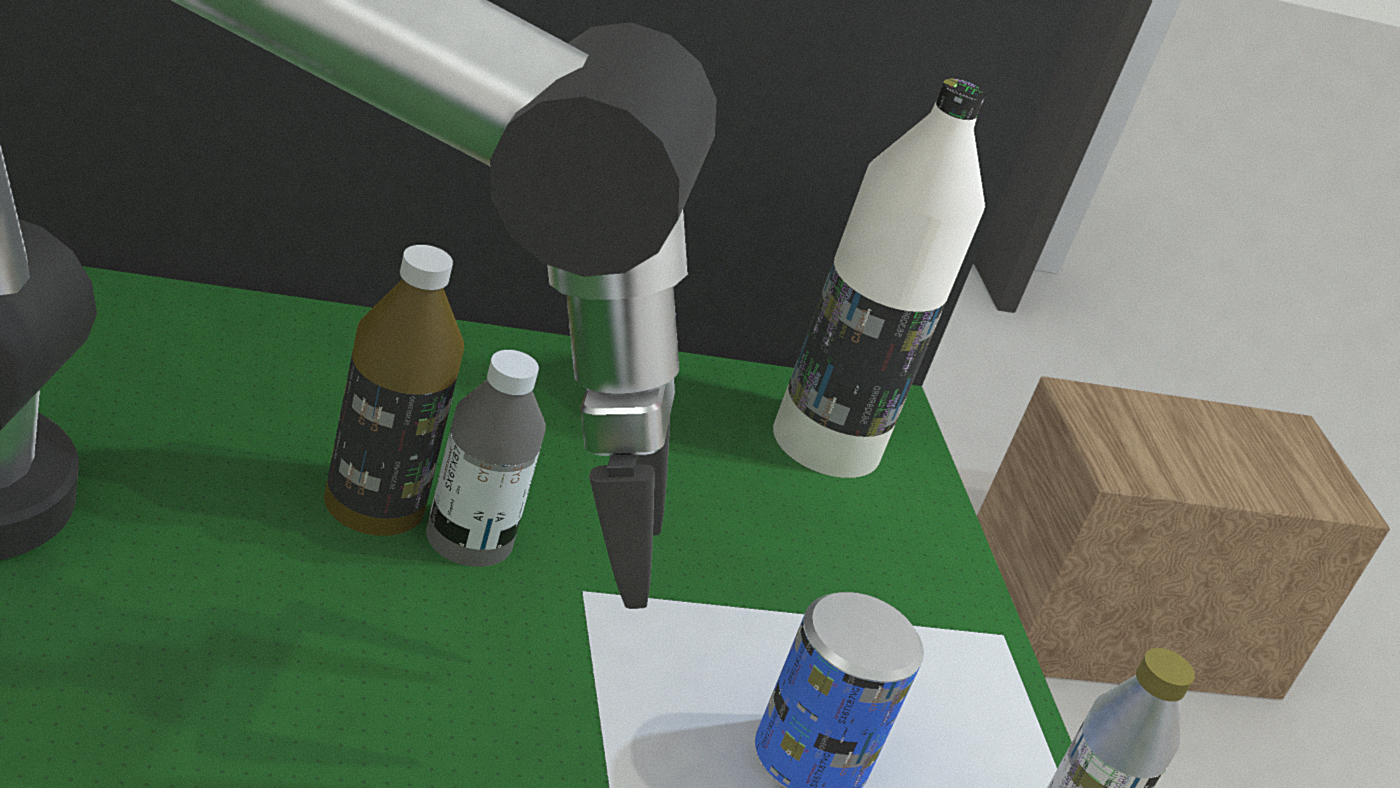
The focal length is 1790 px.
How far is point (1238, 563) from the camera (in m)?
2.610
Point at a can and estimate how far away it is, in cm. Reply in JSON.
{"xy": [838, 692], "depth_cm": 102.8}
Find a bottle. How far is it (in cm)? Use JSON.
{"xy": [396, 401], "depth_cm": 110.7}
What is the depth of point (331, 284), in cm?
139.0
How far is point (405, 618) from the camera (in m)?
1.112
